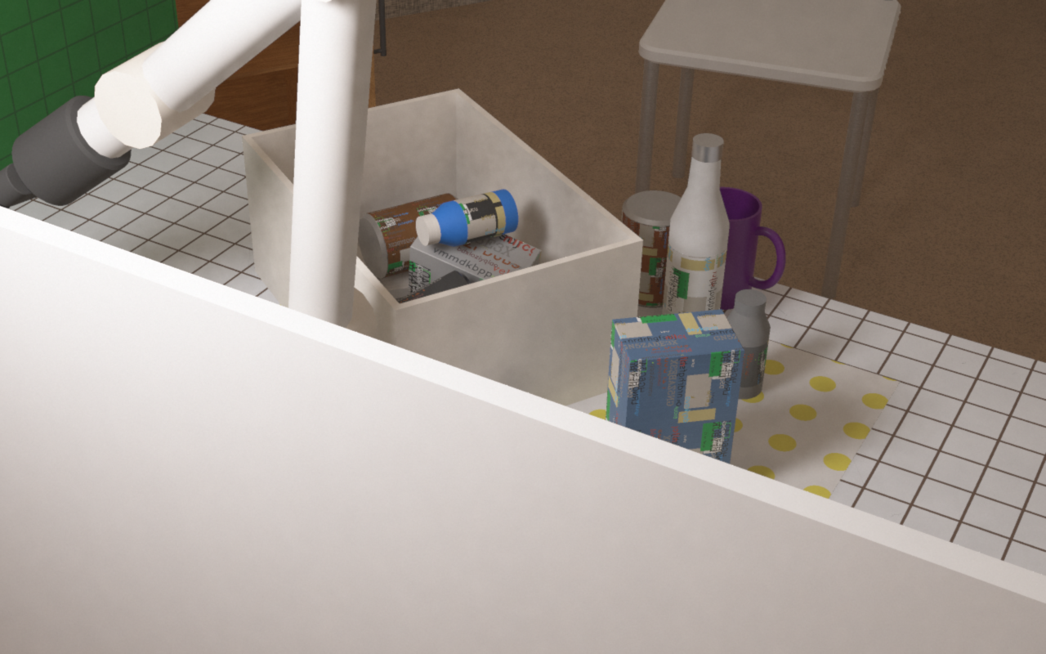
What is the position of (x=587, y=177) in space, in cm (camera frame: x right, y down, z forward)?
(14.0, -32.6, 317.1)

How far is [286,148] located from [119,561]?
572mm

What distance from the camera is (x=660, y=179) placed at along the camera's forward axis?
10.405 ft

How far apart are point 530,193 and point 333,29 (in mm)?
524

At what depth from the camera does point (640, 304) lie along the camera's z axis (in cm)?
158.8

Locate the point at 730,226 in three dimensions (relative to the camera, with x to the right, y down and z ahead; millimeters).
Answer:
(219, -107, 1533)

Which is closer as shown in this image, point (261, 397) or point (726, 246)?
point (261, 397)

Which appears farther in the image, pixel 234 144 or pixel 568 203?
pixel 234 144

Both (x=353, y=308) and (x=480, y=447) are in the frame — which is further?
(x=353, y=308)

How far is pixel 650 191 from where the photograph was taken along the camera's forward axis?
1.583 m

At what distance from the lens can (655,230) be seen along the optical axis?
153.3cm

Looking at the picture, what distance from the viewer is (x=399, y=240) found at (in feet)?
5.201

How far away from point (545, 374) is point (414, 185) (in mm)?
375

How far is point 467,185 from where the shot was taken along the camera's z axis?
5.516ft

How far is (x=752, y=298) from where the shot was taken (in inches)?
55.66

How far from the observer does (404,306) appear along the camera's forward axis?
4.189 feet

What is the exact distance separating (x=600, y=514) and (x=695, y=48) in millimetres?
1890

